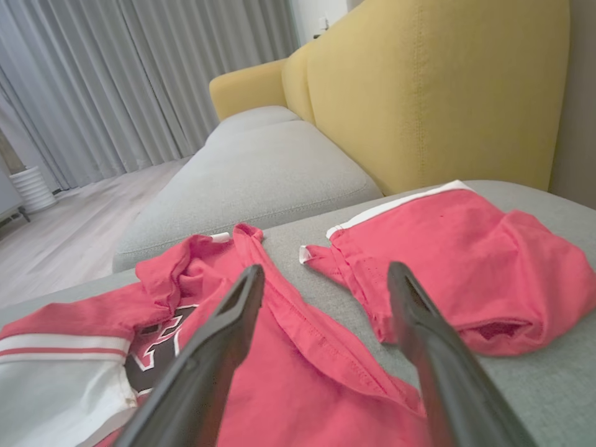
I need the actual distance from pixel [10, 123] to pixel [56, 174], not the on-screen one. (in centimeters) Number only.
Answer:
58
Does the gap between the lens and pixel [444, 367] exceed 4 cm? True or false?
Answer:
true
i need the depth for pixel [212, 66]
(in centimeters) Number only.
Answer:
329
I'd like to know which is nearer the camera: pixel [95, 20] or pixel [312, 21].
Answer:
pixel [312, 21]
